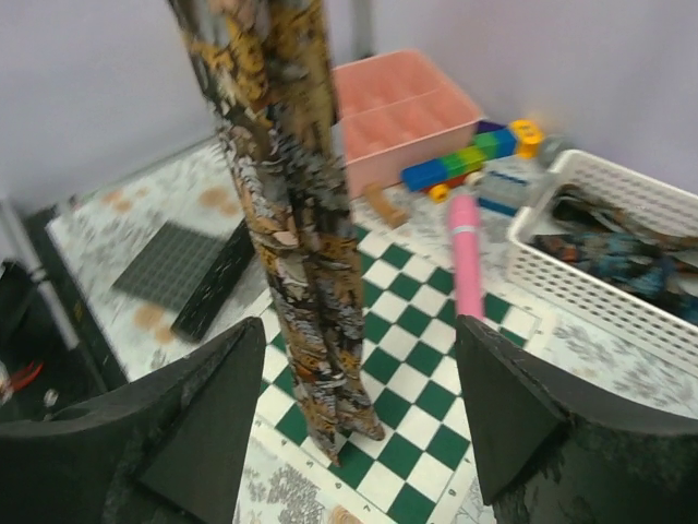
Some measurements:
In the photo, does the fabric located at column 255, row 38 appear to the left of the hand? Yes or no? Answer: yes
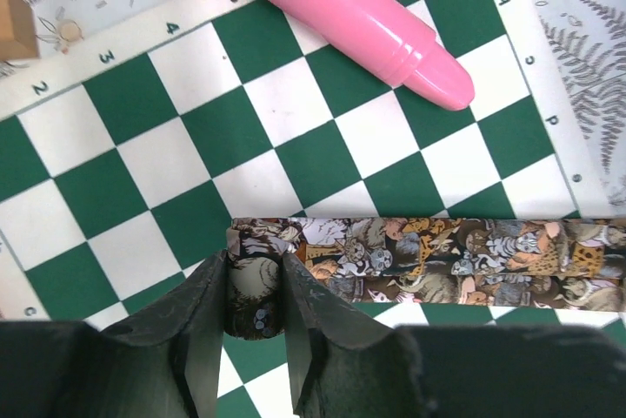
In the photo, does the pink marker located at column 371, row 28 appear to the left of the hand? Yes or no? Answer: no
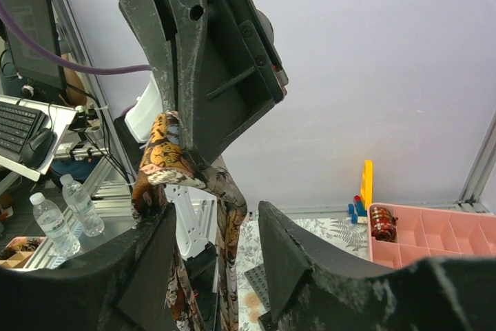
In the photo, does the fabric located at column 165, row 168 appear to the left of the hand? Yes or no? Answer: yes
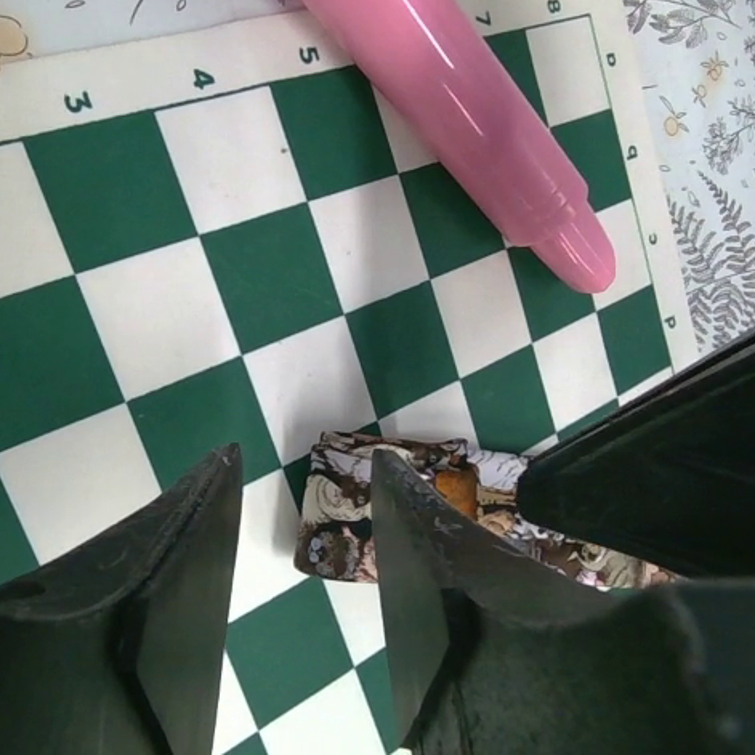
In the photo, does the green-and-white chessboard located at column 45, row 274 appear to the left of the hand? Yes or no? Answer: yes
